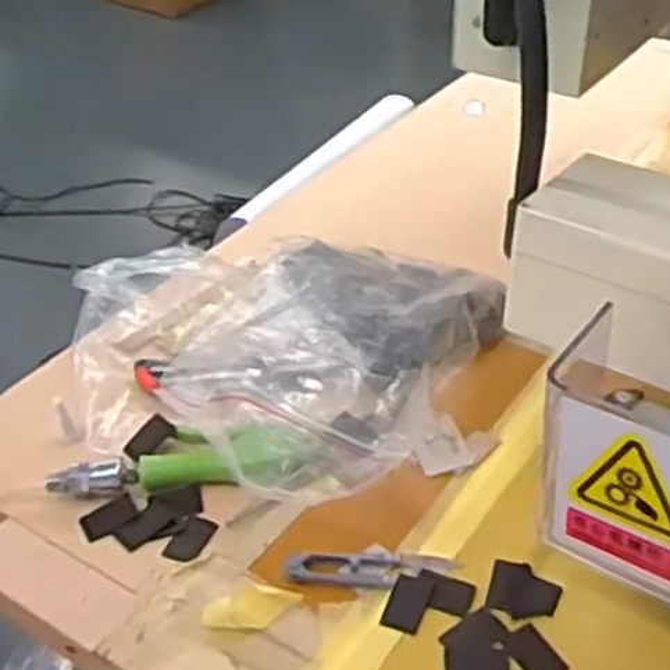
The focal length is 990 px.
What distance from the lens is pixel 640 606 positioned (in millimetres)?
562

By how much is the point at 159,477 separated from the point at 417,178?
43.8cm

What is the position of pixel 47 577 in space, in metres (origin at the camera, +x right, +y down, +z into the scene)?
(-0.174, 0.148, 0.617)

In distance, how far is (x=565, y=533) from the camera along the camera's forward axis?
0.52m

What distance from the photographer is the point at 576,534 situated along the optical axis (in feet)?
1.69

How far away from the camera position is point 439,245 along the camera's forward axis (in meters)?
0.90

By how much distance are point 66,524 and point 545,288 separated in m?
0.34

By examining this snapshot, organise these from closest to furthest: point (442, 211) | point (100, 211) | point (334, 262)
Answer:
point (334, 262) < point (442, 211) < point (100, 211)

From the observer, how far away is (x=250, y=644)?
1.852 ft

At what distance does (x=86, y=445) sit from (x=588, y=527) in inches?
14.44

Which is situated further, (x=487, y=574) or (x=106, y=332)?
(x=106, y=332)

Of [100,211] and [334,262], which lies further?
[100,211]

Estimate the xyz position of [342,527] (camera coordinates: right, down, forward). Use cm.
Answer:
(0.5, 12.1, 62.6)

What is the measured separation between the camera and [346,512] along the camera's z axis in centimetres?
63.4

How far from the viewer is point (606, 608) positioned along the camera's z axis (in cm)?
56.4

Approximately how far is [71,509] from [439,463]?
0.24 metres

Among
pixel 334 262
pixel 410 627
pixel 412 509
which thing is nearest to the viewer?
pixel 410 627

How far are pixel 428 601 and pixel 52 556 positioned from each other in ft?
0.77

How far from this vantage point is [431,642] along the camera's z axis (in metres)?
0.55

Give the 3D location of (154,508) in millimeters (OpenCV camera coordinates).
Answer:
(-115, 111, 644)

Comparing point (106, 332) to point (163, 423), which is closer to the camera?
point (163, 423)

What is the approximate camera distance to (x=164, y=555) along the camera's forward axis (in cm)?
61.7

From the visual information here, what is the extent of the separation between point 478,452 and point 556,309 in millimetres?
119
